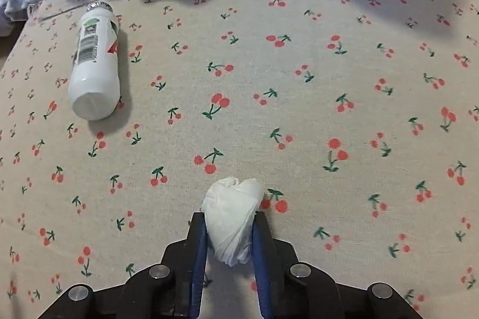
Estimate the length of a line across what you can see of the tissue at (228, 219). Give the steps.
Real size ≈ 2.1 cm
Edge pixels: (203, 214), (253, 225)
Size in pixels = √((253 − 203)² + (225 − 214)²) = 51 px
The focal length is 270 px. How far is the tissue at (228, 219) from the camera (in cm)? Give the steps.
Distance = focal length × real size / size in pixels = 270 × 2.1 / 51 = 11.1 cm
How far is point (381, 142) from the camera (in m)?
0.133
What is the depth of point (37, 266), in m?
0.143
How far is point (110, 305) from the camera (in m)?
0.065
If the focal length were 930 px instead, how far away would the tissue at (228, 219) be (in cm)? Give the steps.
Distance = focal length × real size / size in pixels = 930 × 2.1 / 51 = 38.3 cm
